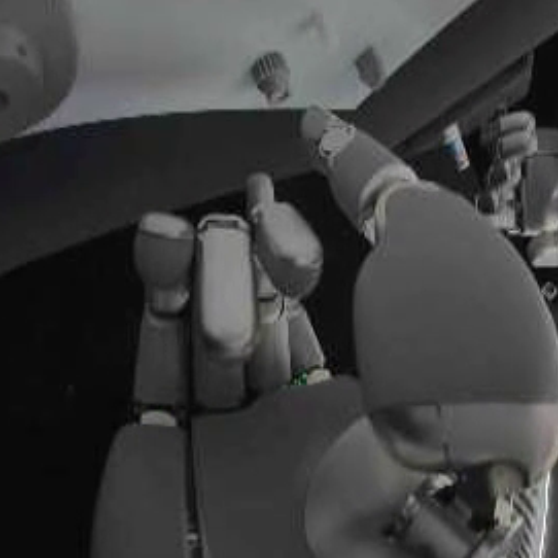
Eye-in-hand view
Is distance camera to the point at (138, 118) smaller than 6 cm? No.
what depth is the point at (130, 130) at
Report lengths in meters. It's about 0.147 m away.
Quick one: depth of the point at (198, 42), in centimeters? Looks like 10.7 cm.
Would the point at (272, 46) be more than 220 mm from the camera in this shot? No.
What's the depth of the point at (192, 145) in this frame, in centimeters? 20.2 cm or so.
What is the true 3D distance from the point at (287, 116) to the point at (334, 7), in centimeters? They're about 11.5 cm apart.
